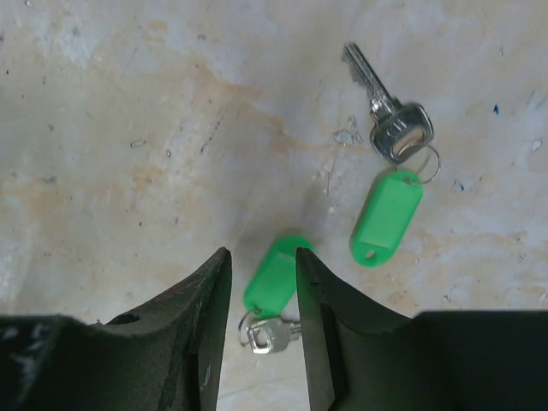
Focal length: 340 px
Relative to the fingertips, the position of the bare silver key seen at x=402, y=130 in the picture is higher.
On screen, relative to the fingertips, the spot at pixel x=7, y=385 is lower.
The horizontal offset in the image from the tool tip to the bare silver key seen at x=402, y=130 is 2 inches right.
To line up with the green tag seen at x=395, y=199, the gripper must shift right.
